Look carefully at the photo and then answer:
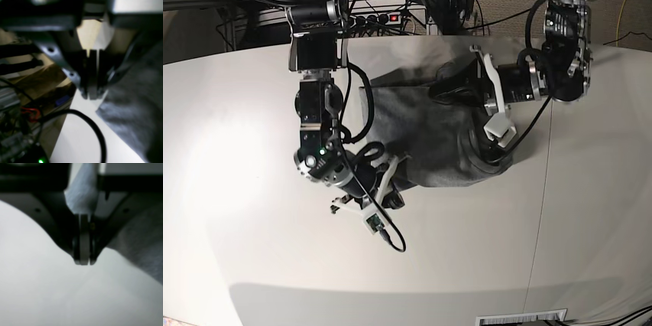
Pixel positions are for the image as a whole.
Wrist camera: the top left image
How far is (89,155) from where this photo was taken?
40.6 centimetres

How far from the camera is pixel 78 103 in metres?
0.344

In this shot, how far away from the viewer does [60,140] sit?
0.558 meters

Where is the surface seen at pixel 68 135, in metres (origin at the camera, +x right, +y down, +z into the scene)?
(-0.050, 0.216, 0.479)

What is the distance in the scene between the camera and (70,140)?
47.8 cm

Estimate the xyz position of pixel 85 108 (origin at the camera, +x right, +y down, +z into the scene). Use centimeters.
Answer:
(1.1, 7.8, 32.6)

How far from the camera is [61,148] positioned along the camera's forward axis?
1.898 feet

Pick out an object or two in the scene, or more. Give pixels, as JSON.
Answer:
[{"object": "black cable", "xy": [94, 124]}]

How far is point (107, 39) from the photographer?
0.199 metres

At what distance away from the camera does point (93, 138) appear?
13.80 inches

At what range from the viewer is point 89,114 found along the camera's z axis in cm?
32.1
